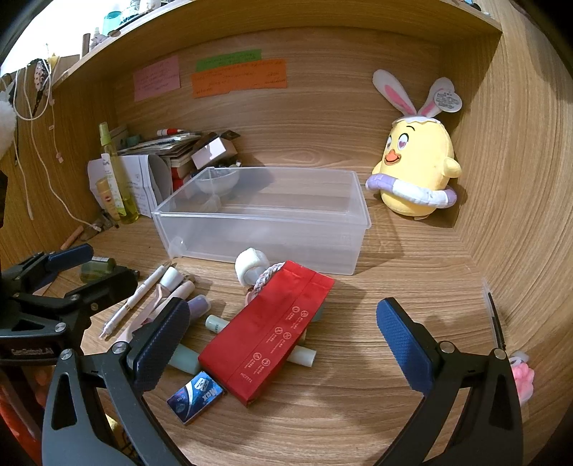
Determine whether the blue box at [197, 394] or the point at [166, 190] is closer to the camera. The blue box at [197, 394] is closer to the camera.
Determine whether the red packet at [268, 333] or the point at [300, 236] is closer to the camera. The red packet at [268, 333] is closer to the camera.
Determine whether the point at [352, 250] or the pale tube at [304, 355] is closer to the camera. The pale tube at [304, 355] is closer to the camera.
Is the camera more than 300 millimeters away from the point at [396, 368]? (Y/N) N
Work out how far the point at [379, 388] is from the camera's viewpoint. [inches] That's 5.6 inches.
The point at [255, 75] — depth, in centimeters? 35.6 centimeters or so.
